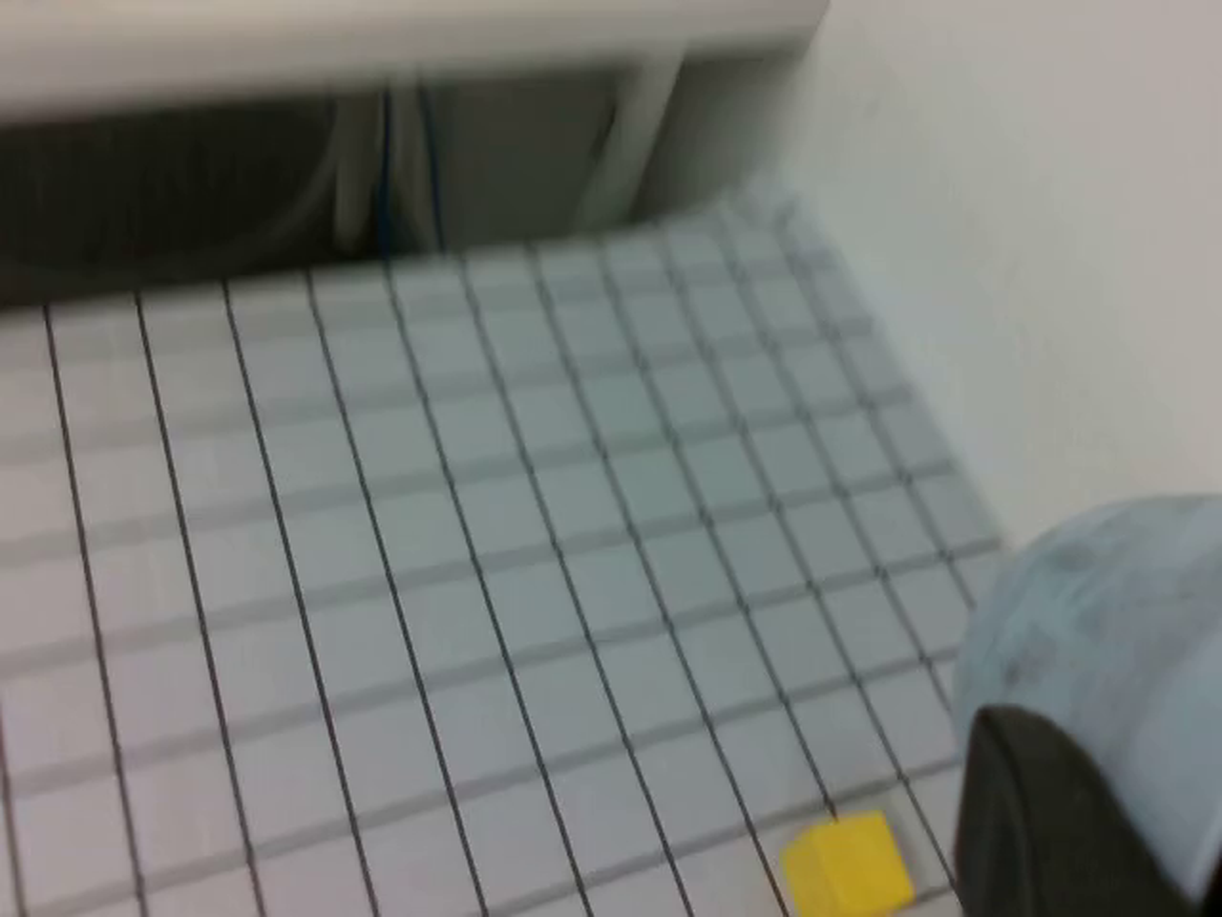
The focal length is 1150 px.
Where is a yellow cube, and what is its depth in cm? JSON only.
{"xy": [842, 868], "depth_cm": 45.1}
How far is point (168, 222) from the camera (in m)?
1.12
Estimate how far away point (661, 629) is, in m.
0.50
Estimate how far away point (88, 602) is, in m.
0.46
